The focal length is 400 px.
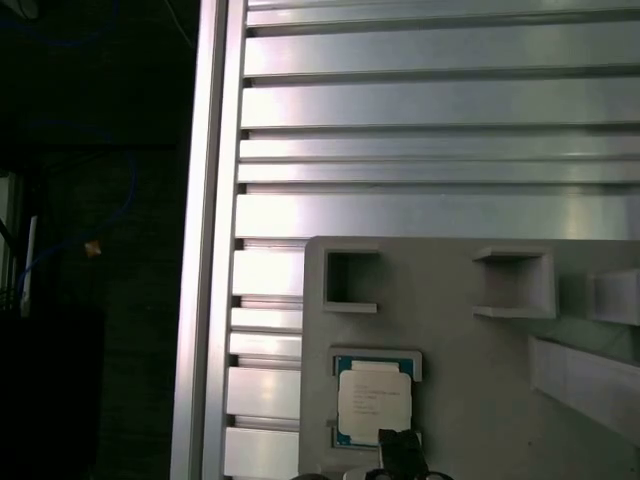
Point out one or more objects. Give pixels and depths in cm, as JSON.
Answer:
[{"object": "cpu", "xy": [372, 397], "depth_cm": 23.4}]

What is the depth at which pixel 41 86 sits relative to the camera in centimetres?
129.9

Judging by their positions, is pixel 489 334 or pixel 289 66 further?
pixel 289 66

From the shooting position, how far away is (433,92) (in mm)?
268

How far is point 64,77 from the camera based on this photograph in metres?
1.29

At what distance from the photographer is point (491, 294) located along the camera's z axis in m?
0.24

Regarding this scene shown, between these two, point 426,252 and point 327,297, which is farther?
point 426,252

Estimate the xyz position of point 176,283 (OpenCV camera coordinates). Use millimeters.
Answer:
(-423, 112, 1156)

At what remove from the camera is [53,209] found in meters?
1.22

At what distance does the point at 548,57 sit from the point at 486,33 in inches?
1.73

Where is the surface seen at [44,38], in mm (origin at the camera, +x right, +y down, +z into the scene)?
(-939, -702, 1329)

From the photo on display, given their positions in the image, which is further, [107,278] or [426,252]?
[107,278]

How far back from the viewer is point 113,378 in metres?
1.14

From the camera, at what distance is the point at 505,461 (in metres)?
0.23

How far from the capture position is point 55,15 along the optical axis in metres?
1.33

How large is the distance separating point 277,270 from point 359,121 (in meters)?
0.12

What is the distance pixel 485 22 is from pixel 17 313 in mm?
1354

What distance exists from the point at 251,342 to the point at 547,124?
24.4 cm
